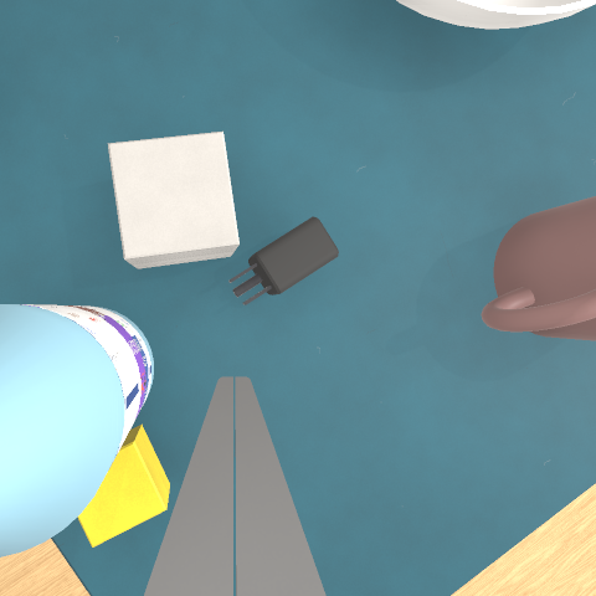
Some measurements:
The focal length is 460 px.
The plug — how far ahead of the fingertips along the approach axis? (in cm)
Roughly 7.8 cm.
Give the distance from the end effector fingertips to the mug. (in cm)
16.5 cm, roughly.
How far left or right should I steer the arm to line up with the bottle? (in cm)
Looks like 4.4 cm to the left.
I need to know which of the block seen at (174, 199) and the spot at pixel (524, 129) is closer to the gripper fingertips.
Pretty sure it's the block seen at (174, 199).
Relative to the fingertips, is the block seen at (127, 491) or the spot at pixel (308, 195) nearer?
Go with the block seen at (127, 491).
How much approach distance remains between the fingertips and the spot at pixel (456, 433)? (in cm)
Close to 3.8 cm.
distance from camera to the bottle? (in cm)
The camera is 9.3 cm from the bottle.
